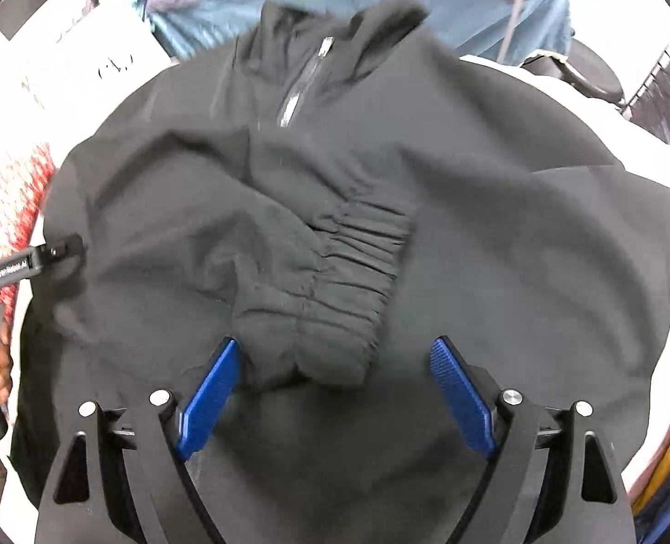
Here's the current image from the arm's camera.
the black jacket seen at column 496, row 250 depth (from camera): 12.1 centimeters.
distance camera to the surface at column 275, row 61: 18.1 centimeters.
camera-to-surface at column 344, row 445 distance: 12.0 centimeters.
